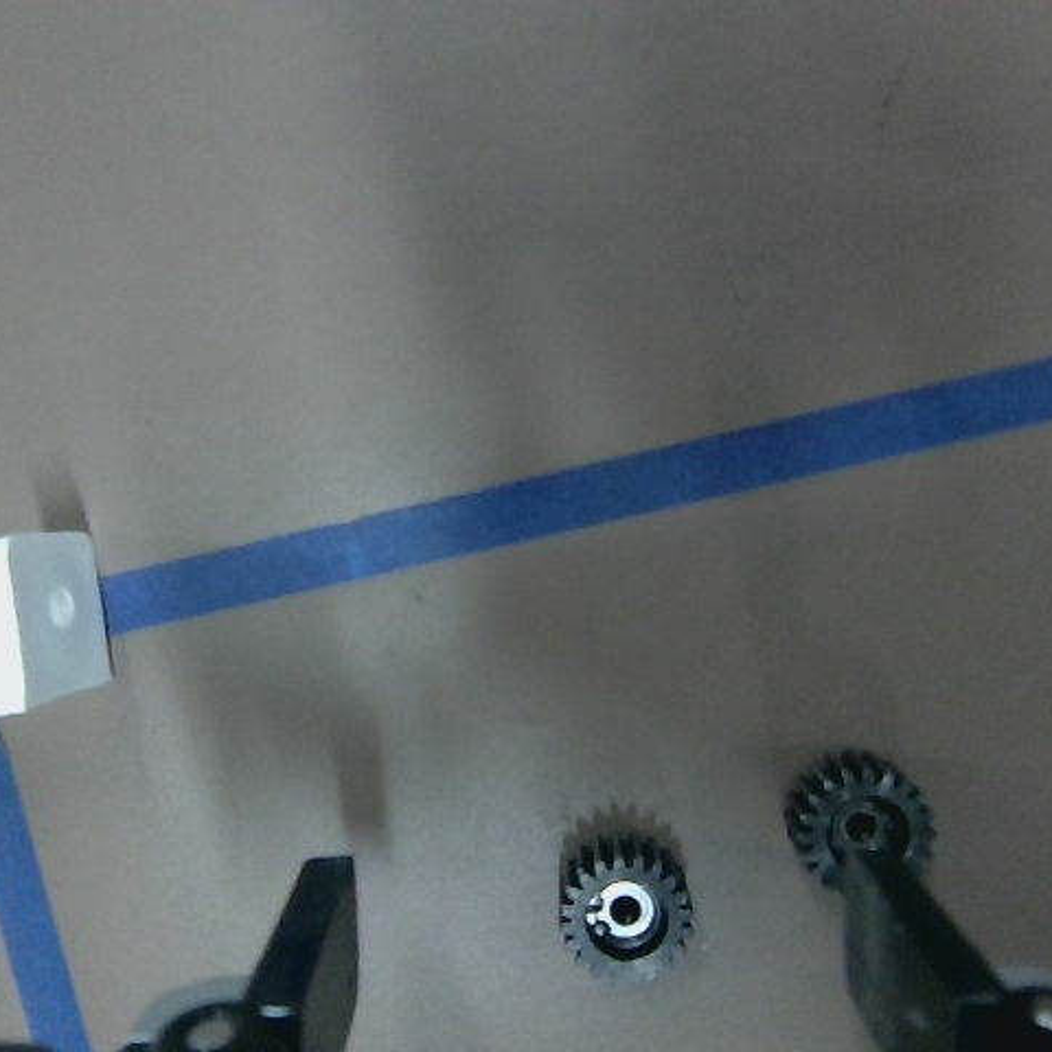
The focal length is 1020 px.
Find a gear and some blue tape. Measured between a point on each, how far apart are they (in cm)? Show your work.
Gear: pixel (851, 805), depth ≈ 16.5 cm
Blue tape: pixel (895, 426), depth ≈ 16.4 cm
Offset across the image ≈ 6.2 cm
Depth offset = 16.5 - 16.4 = 0.1 cm
Total distance = √(offset across the image² + depth offset²) = √(6.2² + 0.1²) = 6.2 cm
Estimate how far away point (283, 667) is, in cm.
17.0
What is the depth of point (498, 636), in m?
0.168
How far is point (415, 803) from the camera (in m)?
0.171
